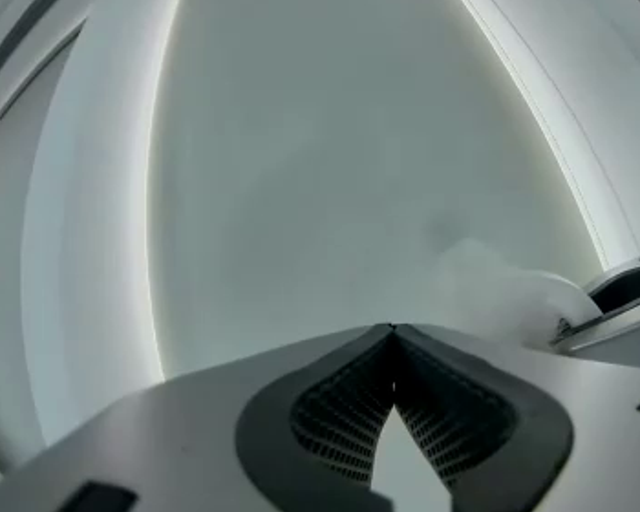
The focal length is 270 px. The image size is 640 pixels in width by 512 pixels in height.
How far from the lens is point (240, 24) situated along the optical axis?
20.63 inches

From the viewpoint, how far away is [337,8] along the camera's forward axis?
17.30 inches

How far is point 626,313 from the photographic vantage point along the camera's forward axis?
83mm

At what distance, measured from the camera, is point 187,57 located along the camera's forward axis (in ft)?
1.860

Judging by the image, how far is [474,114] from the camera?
1.107ft

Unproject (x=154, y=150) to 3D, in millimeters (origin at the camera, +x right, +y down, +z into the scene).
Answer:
(-368, -208, 553)

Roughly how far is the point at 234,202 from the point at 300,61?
0.963 ft

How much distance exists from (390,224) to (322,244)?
4.01 inches

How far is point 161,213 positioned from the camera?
0.524 metres

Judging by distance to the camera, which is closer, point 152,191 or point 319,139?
point 319,139

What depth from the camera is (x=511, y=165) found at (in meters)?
0.316

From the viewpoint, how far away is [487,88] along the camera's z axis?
0.330 meters

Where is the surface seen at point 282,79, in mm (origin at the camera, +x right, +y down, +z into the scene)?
(-84, -325, 460)

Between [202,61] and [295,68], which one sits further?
[202,61]

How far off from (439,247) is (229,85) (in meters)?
0.513

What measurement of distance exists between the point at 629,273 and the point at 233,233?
48.8 centimetres

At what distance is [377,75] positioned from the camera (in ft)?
1.300

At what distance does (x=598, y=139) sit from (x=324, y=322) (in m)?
0.478

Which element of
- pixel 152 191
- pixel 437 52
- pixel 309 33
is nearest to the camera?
pixel 437 52

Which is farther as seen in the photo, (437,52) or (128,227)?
(128,227)

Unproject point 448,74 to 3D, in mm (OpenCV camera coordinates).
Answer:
(203, -296, 353)

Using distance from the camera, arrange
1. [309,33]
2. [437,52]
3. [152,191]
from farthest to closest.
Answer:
[152,191] → [309,33] → [437,52]

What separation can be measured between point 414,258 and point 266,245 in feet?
0.733
